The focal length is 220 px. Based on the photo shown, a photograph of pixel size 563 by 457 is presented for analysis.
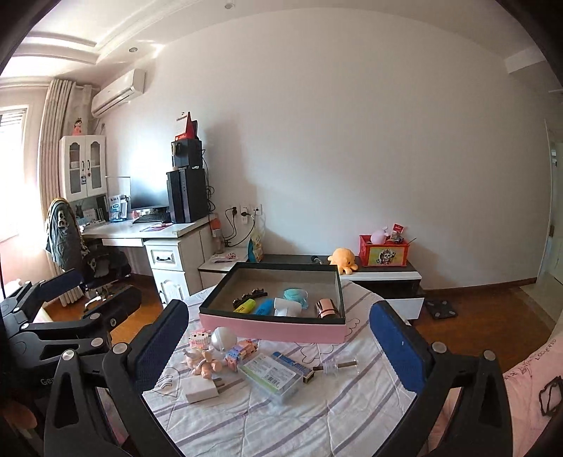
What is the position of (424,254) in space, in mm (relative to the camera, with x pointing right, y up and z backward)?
(1182, -110, -1450)

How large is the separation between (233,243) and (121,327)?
1.181m

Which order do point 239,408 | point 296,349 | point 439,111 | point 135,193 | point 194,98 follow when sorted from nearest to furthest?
point 239,408, point 296,349, point 439,111, point 194,98, point 135,193

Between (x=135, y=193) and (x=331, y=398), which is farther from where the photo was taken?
(x=135, y=193)

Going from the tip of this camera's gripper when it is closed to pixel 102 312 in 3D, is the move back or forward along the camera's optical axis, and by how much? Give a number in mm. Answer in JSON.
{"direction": "back", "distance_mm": 36}

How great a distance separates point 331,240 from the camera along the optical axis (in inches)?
61.51

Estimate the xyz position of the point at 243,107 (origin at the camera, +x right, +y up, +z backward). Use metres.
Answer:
(-0.255, 1.010, -1.406)

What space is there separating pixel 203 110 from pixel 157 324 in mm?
1843

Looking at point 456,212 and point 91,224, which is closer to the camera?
point 456,212

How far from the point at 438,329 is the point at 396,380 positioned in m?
1.374

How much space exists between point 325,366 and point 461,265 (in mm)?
1913

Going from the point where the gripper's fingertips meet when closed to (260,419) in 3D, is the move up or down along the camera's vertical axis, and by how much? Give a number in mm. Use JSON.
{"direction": "down", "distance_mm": 200}

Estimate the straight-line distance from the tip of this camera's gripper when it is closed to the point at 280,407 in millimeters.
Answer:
219

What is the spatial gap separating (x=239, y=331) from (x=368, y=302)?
0.301 m

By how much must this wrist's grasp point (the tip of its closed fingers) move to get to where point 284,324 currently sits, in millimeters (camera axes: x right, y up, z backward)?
(11, -109, -231)

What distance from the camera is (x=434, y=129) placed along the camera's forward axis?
117.4 centimetres

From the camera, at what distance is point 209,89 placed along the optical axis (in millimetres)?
1398

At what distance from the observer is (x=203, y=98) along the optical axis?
4.687 ft

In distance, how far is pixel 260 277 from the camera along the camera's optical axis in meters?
0.599

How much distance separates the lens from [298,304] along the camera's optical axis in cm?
41.1

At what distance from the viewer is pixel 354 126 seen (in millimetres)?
1315

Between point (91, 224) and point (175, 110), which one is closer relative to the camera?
point (175, 110)

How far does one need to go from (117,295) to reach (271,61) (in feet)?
6.014

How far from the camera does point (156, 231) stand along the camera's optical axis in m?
1.228

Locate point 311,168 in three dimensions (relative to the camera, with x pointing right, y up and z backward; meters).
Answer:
(0.236, 0.505, -1.454)

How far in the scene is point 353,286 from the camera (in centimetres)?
54.3

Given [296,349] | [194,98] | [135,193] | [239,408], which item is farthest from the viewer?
[135,193]
